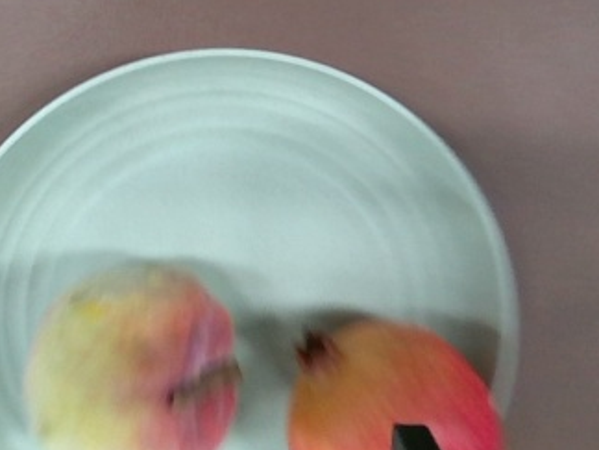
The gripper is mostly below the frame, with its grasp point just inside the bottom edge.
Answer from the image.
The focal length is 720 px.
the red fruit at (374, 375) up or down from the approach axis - down
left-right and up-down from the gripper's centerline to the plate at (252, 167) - 0.019 m right, 0.049 m up
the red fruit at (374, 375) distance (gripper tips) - 0.112 m
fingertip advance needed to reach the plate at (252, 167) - 0.133 m
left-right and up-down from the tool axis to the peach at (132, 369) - 0.026 m left, 0.021 m down
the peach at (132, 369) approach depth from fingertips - 0.097 m
